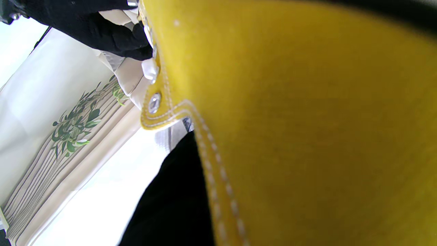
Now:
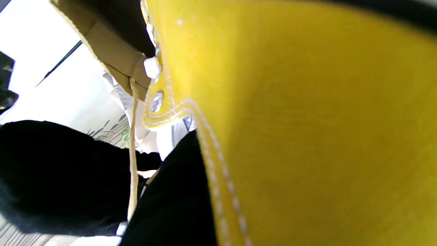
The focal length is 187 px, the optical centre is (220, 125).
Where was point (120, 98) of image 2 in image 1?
[109, 62]
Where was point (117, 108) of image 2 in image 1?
[106, 69]
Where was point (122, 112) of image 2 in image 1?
[110, 73]
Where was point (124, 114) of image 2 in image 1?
[113, 75]
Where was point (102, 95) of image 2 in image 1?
[90, 59]
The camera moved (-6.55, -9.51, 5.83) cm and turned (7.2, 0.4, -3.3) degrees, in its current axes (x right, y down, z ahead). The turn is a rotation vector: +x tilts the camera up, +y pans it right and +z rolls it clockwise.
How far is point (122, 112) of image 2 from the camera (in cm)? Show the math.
Match in image 1: (110, 73)
Lens distortion: small
With the camera's turn undone = (110, 73) rotated by (-7.2, -0.4, 3.3) degrees = (114, 91)
Disparity in y = 91 − 112 = -21 px
Pixels from centre = 91 − 125 = -34 px
Depth = (focal length × move down − pixels from centre × move ahead) ÷ disparity = (187 × (-9.51) − (-34) × 5.83) ÷ (-21) = (-1778.37 − (-198.22)) ÷ (-21) = -1580.15 ÷ (-21) = 75.2 cm
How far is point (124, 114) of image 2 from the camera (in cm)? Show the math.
Match in image 1: (113, 75)
Lens distortion: small
With the camera's turn undone = (113, 75) rotated by (-7.2, -0.4, 3.3) degrees = (117, 93)
Disparity in y = 93 − 114 = -21 px
Pixels from centre = 93 − 125 = -32 px
Depth = (focal length × move down − pixels from centre × move ahead) ÷ disparity = (187 × (-9.51) − (-32) × 5.83) ÷ (-21) = (-1778.37 − (-186.56)) ÷ (-21) = -1591.81 ÷ (-21) = 75.8 cm
